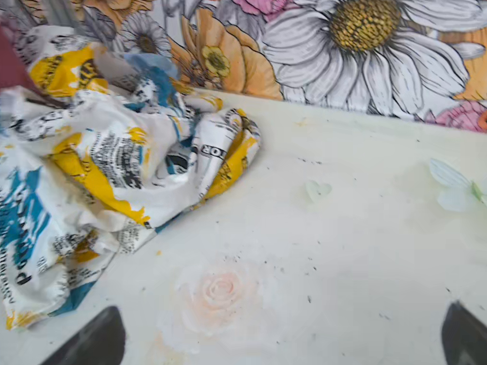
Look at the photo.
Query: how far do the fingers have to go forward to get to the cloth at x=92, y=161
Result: 21.2 centimetres.
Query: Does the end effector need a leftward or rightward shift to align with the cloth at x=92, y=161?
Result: Left.
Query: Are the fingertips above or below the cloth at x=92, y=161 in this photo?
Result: Below.
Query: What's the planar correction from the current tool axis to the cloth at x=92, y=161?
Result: 18.3 centimetres to the left, 7.3 centimetres down.
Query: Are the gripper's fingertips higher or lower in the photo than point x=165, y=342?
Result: Higher.
